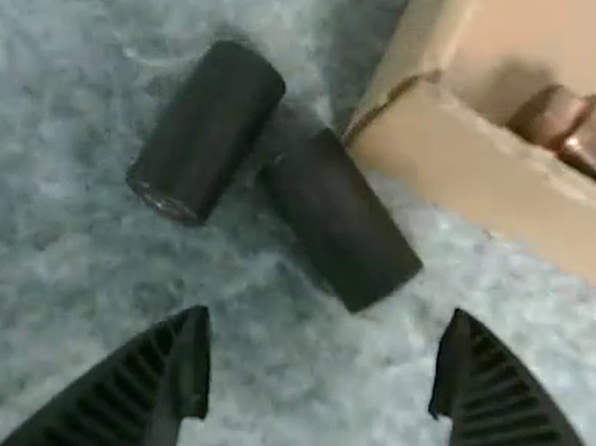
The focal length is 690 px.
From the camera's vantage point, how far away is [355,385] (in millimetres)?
143

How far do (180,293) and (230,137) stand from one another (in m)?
0.033

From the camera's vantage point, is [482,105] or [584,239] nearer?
[584,239]

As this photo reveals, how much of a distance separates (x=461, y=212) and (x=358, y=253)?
1.20 inches

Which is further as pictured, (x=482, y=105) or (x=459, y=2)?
(x=482, y=105)

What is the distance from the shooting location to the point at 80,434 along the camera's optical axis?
8.8 centimetres

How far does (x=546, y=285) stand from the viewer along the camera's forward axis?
15.3cm

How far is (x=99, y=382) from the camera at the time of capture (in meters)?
0.098

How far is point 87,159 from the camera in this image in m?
0.139

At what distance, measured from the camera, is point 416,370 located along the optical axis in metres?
0.145

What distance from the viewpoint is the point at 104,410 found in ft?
0.306

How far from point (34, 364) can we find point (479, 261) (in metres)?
0.094

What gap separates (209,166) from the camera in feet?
0.426

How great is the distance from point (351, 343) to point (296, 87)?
56 mm

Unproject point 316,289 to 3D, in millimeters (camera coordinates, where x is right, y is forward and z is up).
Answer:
(4, 144, -14)

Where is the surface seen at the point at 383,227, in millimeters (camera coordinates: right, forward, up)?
(16, 134, -1)

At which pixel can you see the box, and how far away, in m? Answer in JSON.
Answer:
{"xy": [445, 146], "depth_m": 0.120}
